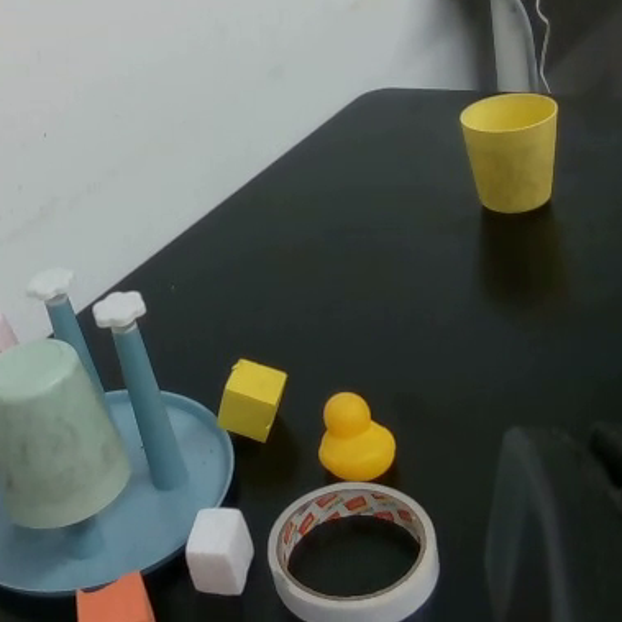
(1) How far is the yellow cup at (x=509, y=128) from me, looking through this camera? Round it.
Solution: That's 0.90 m.
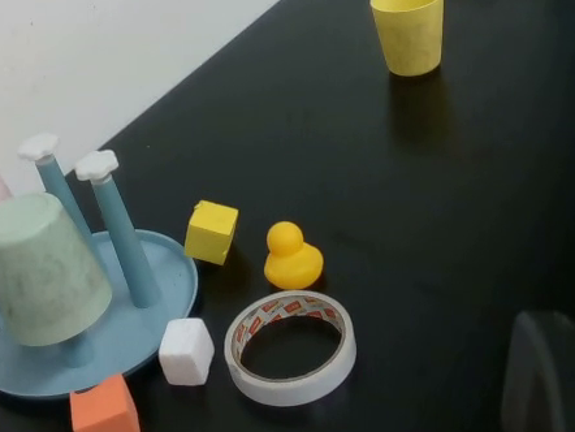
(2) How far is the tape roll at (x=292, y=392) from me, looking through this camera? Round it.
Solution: That's 0.51 m.
